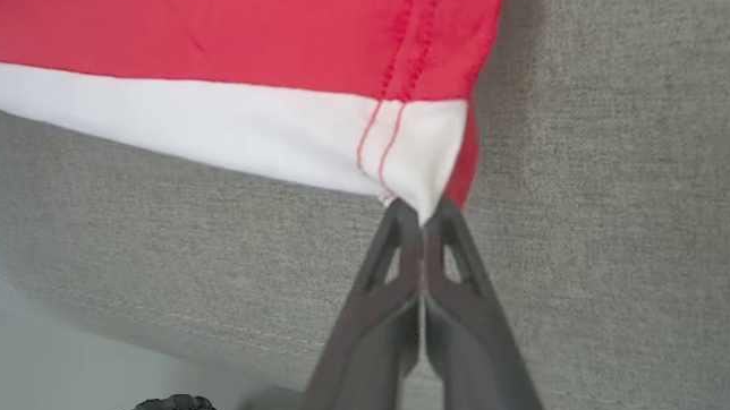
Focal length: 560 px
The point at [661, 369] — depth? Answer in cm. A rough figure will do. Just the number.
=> 13
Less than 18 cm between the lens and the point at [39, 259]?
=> No
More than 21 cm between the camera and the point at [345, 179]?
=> No
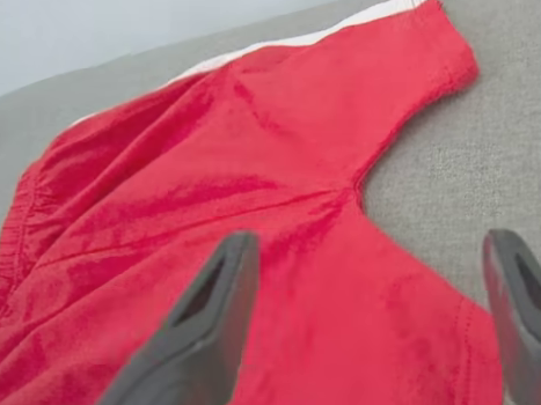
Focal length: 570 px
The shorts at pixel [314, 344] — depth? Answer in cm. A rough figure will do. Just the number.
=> 25
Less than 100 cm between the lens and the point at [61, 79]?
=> Yes
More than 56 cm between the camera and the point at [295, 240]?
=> No
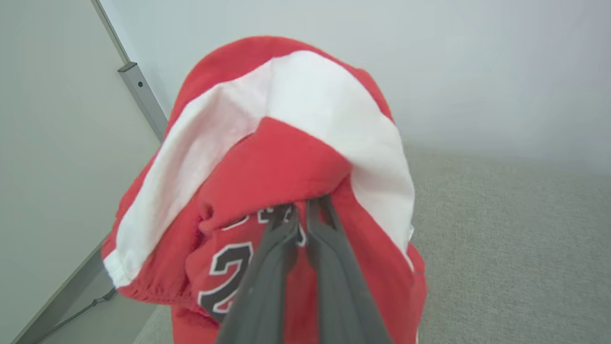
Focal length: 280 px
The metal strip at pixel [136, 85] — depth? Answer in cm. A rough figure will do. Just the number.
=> 62
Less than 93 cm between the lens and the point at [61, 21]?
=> Yes
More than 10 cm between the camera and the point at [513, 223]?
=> Yes
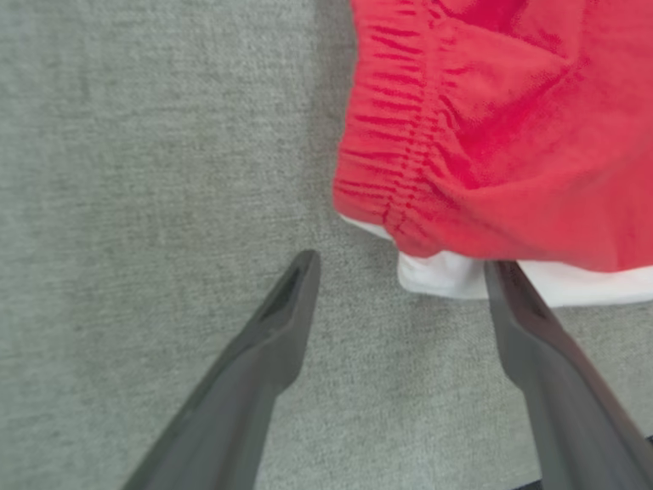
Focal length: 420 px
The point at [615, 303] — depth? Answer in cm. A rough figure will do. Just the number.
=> 11
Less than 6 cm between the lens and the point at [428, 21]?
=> No
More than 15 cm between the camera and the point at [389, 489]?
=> No
